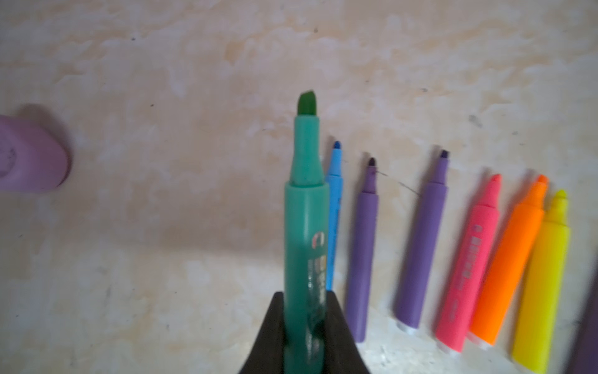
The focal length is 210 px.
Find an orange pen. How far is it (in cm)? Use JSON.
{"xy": [507, 266], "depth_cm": 14.6}
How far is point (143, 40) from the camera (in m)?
0.175
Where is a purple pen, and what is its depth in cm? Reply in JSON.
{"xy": [420, 255], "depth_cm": 14.6}
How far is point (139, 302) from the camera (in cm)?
15.6
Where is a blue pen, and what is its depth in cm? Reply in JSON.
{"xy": [333, 177], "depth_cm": 15.2}
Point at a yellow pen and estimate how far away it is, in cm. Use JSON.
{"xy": [536, 318], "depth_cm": 14.3}
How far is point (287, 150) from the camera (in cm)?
16.5
